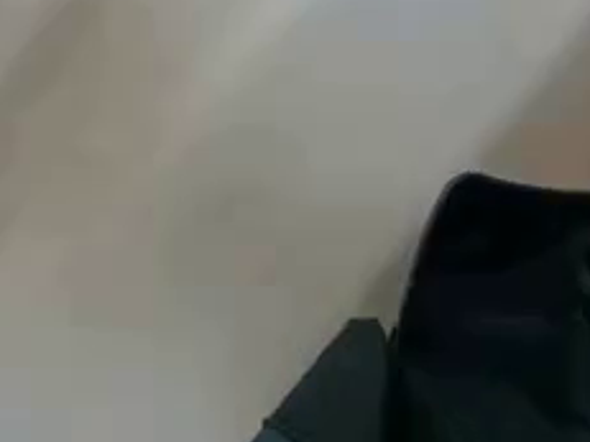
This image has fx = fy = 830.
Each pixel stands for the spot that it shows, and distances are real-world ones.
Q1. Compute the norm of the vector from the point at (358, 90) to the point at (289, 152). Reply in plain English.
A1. Roughly 0.6 in.

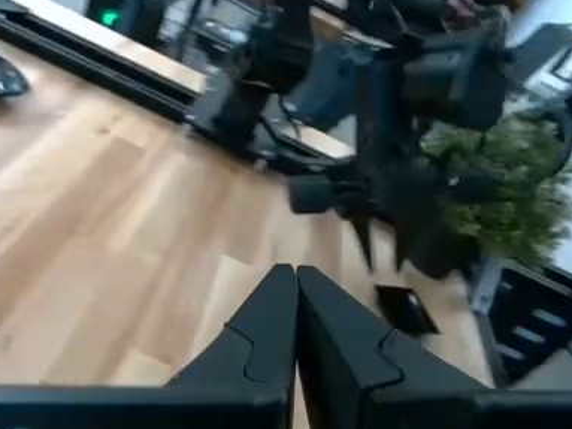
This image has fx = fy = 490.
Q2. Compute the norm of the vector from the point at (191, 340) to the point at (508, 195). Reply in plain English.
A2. Roughly 13.8 in.

